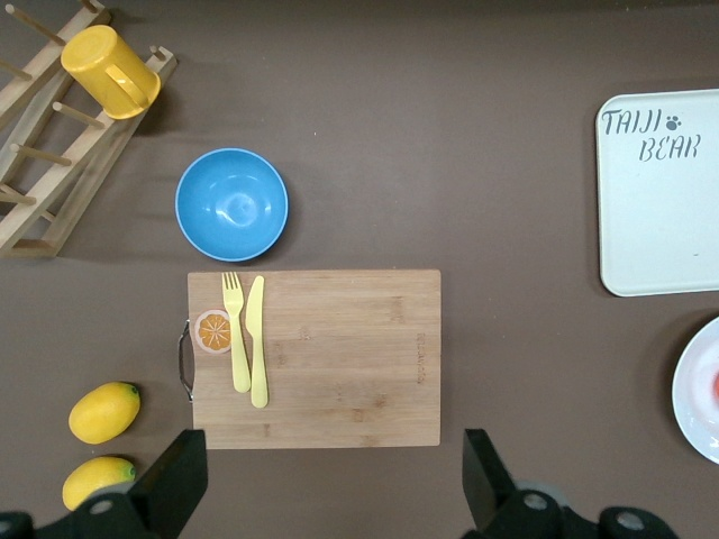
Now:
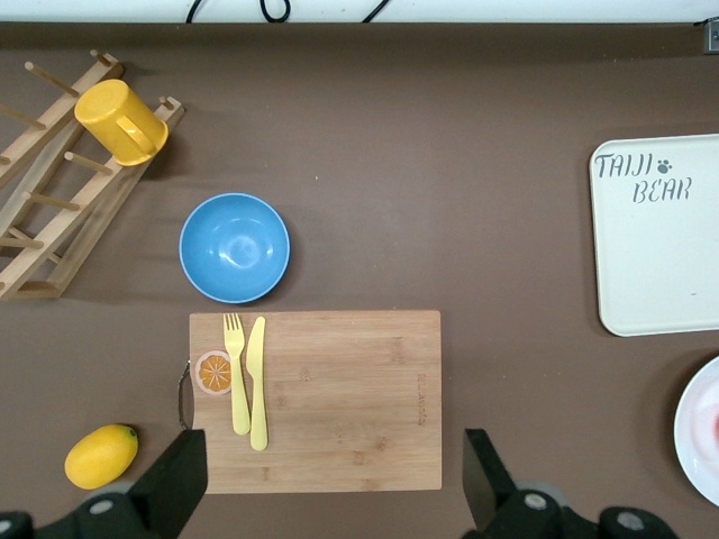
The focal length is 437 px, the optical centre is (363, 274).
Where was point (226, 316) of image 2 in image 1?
[224, 275]
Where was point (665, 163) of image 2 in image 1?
[674, 119]
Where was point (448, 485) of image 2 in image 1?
[446, 442]
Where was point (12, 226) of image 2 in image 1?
[4, 182]
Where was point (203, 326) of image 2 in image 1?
[202, 285]
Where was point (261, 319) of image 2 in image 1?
[260, 278]
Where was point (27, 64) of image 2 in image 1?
[7, 7]
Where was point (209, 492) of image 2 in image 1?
[213, 448]
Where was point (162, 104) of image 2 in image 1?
[153, 55]
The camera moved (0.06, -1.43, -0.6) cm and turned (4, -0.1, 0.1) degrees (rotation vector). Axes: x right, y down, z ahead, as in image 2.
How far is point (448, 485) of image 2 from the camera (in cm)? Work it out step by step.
Match in image 1: (446, 442)
Lens distortion: small
Without the rotation = (446, 442) rotated by (-4, 0.1, -0.1) degrees = (450, 478)
Shift in y = 478 − 485 = -7 px, too small to triangulate
Depth by eye ≈ 58.3 cm
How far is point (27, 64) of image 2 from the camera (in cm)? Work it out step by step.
Match in image 1: (7, 7)
Lens distortion: small
Without the rotation = (7, 7) rotated by (-4, 0.1, -0.1) degrees = (22, 48)
Shift in y = 48 − 64 = -16 px
Pixels from centre = 48 − 274 = -226 px
Depth = (focal length × move down − pixels from centre × move ahead) ÷ shift = (437 × (-1.43) − (-226) × (-0.6)) ÷ (-16) = (-624.91 − 135.6) ÷ (-16) = -760.51 ÷ (-16) = 47.5 cm
